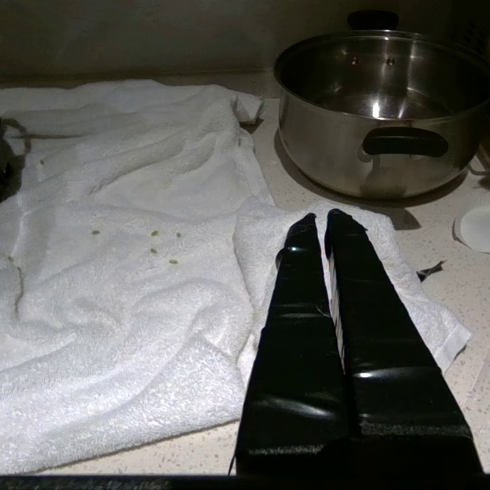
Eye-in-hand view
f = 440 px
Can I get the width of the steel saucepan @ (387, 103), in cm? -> It's about 21.9 cm across.
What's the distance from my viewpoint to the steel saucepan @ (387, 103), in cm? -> About 59.8 cm from the camera.
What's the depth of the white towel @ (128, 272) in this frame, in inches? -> 16.5 in.
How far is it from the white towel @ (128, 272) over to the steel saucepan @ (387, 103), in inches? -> That's roughly 15.8 in.
